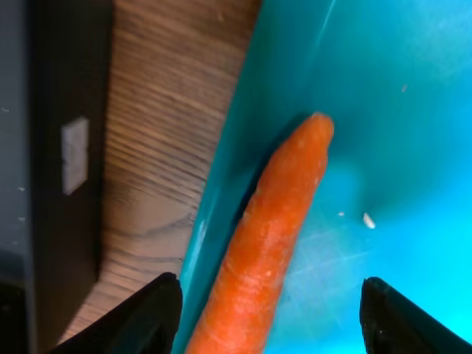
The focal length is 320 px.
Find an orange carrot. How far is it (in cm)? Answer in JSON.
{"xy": [234, 323], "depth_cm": 11.0}
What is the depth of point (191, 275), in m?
0.125
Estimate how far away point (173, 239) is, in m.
0.134
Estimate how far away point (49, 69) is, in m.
0.083
